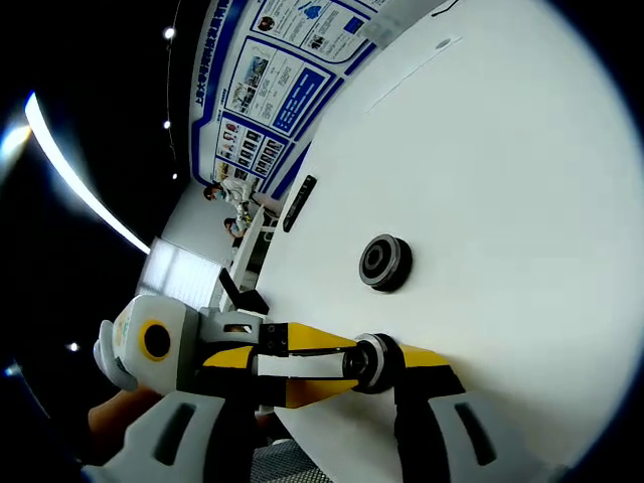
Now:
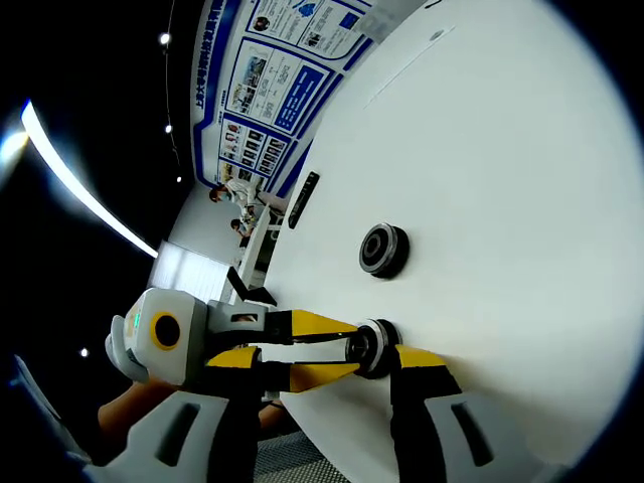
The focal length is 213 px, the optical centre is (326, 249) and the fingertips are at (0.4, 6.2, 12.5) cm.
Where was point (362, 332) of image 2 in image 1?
[361, 347]
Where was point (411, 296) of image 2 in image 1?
[412, 309]
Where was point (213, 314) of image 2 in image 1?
[205, 323]
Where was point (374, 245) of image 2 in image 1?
[376, 257]
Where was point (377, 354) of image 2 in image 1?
[377, 371]
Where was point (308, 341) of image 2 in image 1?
[304, 354]
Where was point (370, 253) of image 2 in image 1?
[372, 265]
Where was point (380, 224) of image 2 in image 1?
[382, 235]
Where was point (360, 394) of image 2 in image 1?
[359, 408]
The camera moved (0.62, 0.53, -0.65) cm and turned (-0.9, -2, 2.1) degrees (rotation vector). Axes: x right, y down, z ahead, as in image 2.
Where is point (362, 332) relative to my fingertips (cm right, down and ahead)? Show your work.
Same point in image 1: (361, 347)
Lens distortion: too large to triangulate
Depth ≈ 13.5 cm
Right of the camera ≈ 2.5 cm
Down from the camera ≈ 5.6 cm
Offset = (right, down, depth) − fingertips = (2.5, 5.6, 13.5) − (0.4, 6.2, 12.5) = (2.1, -0.6, 1.0) cm
Between the fingers? maybe
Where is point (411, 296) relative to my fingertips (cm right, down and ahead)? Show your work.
Same point in image 1: (412, 309)
Lens distortion: too large to triangulate
Depth ≈ 13.7 cm
Right of the camera ≈ 5.9 cm
Down from the camera ≈ 3.2 cm
Offset = (right, down, depth) − fingertips = (5.9, 3.2, 13.7) − (0.4, 6.2, 12.5) = (5.5, -3.0, 1.2) cm
Between the fingers? no
